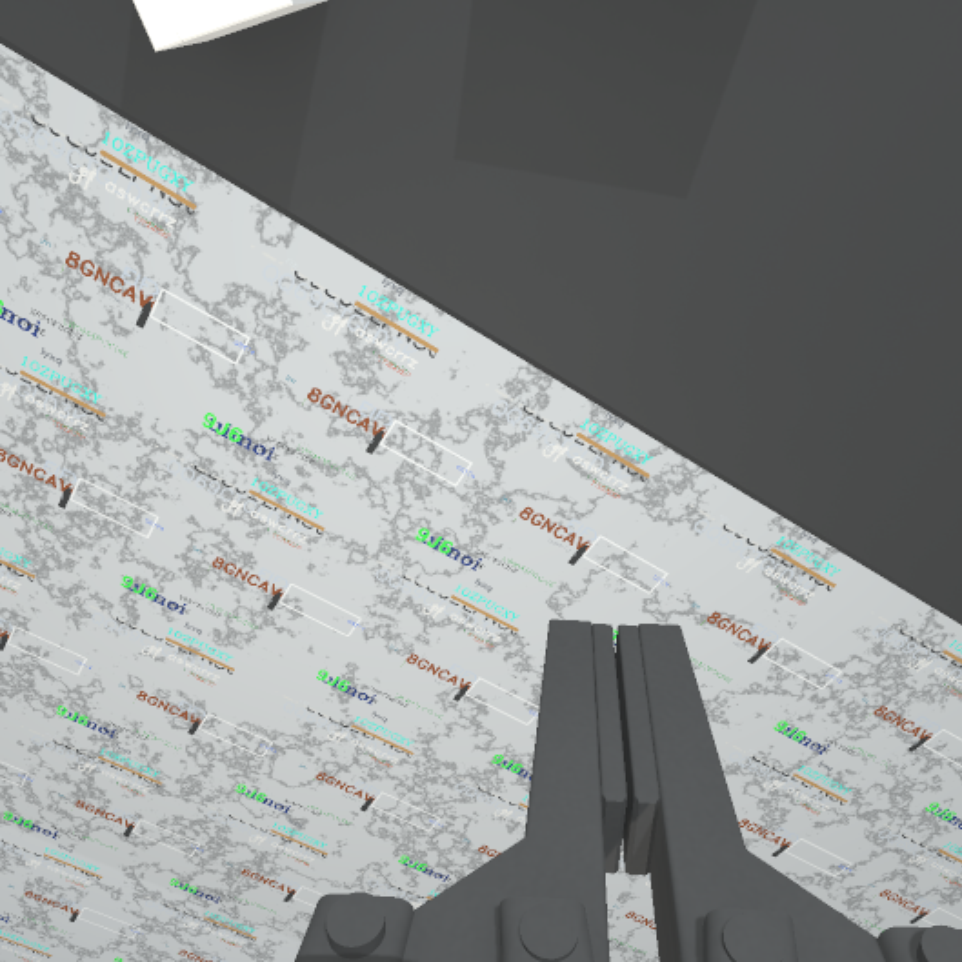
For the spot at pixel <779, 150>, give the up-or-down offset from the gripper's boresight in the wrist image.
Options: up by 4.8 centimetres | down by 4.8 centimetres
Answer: up by 4.8 centimetres
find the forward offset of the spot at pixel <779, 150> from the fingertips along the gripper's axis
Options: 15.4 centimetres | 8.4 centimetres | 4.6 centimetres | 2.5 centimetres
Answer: 8.4 centimetres
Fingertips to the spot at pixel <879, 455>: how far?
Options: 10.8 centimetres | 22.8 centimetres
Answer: 10.8 centimetres
